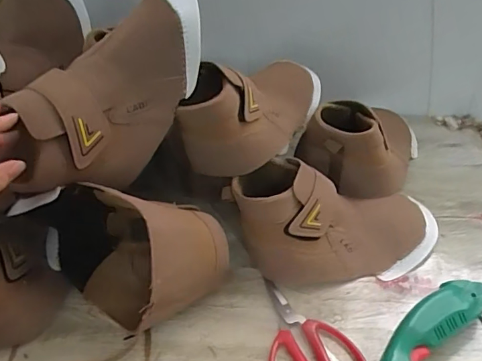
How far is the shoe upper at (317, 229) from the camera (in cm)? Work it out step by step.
Opposite edges: (222, 190), (426, 259)
Real span ≈ 26.9 cm
Apparent span = √((426 - 222)² + (259 - 190)²) = 215 px
Focal length ≈ 460 px
Depth = focal length · real span / apparent span = 460 · 26.9 / 215 = 57.6 cm
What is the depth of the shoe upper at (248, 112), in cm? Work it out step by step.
Opposite edges: (176, 110), (315, 109)
Real span ≈ 18.4 cm
Apparent span = √((315 - 176)² + (110 - 109)²) = 139 px
Depth = focal length · real span / apparent span = 460 · 18.4 / 139 = 60.9 cm
